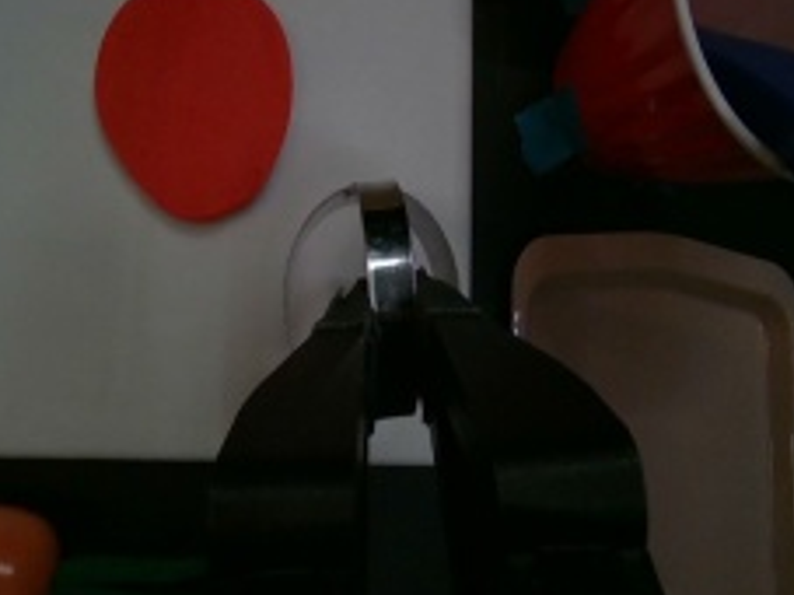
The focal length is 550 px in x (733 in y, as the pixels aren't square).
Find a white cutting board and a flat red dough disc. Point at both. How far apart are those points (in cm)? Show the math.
White cutting board: pixel (61, 316), depth ≈ 21.3 cm
Flat red dough disc: pixel (194, 96), depth ≈ 21.8 cm
Gap in the image plane ≈ 8.3 cm
Depth gap = 21.8 − 21.3 = 0.5 cm
Total distance = √(gap in the image plane² + depth gap²) = √(8.3² + 0.5²) = 8.3 cm
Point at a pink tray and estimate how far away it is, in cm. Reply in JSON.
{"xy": [666, 369], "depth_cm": 24.0}
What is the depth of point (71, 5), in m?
0.225
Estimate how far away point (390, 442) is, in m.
0.220
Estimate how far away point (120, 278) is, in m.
0.217
